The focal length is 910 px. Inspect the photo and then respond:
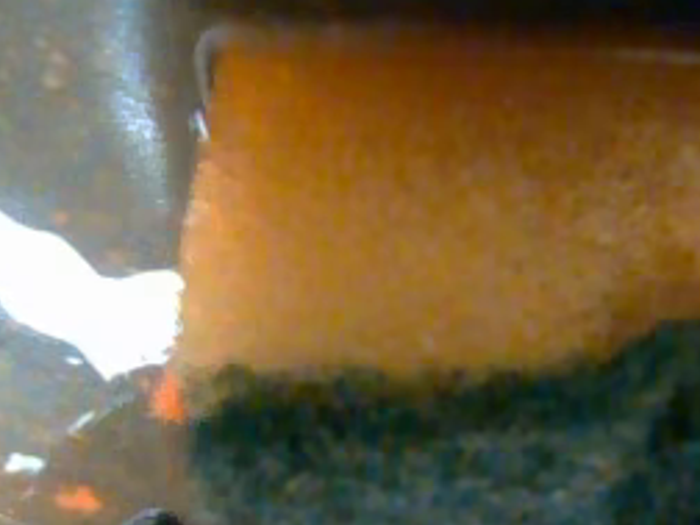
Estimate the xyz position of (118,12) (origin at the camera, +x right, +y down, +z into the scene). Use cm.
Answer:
(-1.6, -1.8, 6.6)

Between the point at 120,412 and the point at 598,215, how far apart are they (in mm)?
61

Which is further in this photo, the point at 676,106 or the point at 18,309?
the point at 18,309

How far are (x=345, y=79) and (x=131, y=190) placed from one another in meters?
0.023

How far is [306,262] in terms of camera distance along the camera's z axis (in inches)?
2.48

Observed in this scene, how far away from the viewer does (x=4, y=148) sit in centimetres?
7.7

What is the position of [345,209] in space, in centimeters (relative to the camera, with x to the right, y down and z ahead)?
(0.0, -0.4, 6.4)

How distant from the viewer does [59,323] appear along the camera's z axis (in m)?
0.092

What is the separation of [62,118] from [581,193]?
4.1 cm

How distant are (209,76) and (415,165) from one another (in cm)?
1.6

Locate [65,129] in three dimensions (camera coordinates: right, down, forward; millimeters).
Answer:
(-23, -11, 74)

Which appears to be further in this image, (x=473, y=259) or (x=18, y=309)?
(x=18, y=309)

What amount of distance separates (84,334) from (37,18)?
36 mm

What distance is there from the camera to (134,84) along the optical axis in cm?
7.0

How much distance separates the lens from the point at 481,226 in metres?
0.062

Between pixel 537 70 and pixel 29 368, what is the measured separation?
6.4 cm

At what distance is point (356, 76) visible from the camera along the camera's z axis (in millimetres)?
65

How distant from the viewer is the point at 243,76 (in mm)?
65

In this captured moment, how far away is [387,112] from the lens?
2.54 inches

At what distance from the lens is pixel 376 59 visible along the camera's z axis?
0.065m
